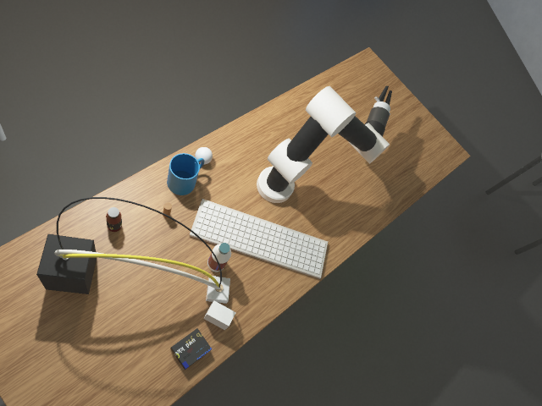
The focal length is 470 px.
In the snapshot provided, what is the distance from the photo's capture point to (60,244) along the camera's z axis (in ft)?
3.764

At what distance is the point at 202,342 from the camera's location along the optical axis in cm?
130.0

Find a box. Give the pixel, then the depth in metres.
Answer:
(190,348), 1.285 metres

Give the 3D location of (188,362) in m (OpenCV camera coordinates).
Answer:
(-0.222, 0.429, 1.269)

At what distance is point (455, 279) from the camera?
249.9 cm

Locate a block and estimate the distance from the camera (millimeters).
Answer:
[219, 315], 1307 millimeters

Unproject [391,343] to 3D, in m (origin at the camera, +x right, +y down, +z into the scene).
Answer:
(0.576, 0.673, 2.253)

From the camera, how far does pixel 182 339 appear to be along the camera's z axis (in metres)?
1.289

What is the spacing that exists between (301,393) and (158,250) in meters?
1.047

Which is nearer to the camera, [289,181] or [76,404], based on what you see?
[76,404]

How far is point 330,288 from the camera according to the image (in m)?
2.289

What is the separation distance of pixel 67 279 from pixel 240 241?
0.509m

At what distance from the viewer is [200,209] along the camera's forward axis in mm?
1479

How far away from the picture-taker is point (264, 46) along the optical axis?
282.4 centimetres

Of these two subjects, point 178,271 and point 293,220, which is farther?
point 293,220

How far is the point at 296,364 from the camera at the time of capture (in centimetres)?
209.4

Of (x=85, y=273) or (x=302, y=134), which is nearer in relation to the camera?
(x=85, y=273)

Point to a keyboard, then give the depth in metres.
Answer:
(260, 238), 1.488 metres

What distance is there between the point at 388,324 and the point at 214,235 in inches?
48.08

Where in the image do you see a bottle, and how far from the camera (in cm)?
[113,219], 132.2 cm

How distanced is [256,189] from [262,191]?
36mm
